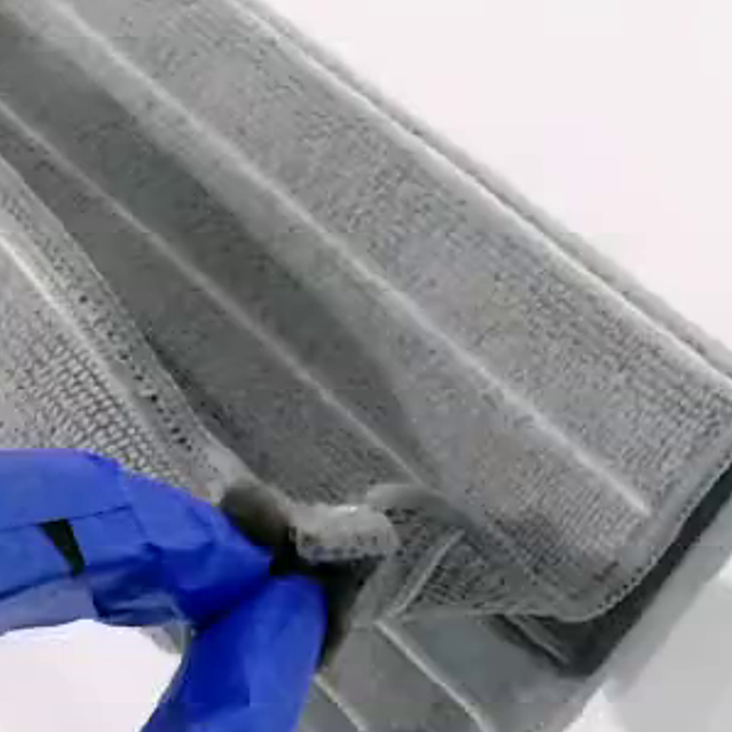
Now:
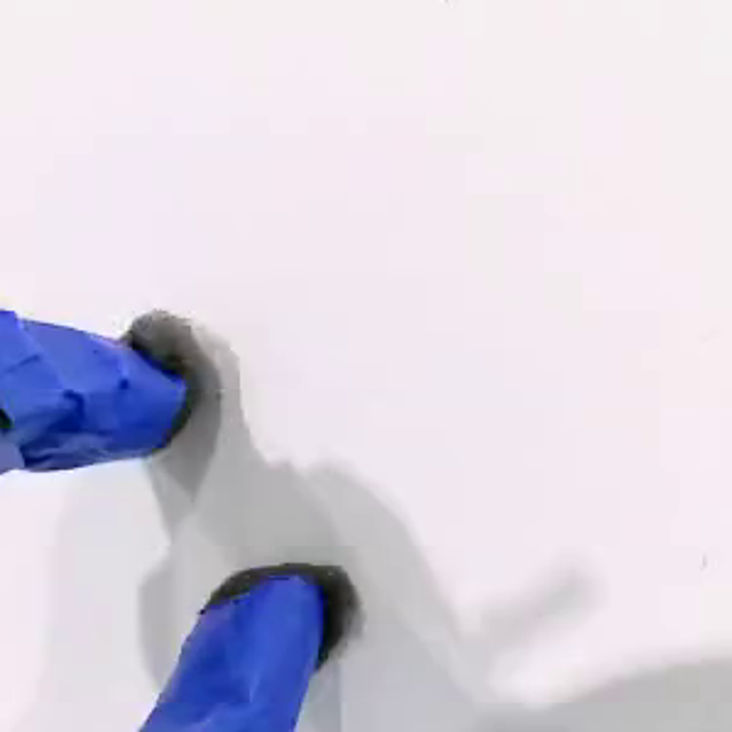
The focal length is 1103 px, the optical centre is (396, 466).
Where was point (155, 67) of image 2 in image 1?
hidden
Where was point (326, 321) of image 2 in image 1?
out of view
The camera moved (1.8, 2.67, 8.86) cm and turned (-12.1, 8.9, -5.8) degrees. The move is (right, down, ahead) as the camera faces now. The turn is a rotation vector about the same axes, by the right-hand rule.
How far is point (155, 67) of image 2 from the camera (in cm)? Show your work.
Match in image 1: hidden, so can't triangulate
Depth by eye ≈ 14.8 cm
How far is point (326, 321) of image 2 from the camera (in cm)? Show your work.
Match in image 1: out of view, so can't triangulate
Depth by eye ≈ 14.4 cm
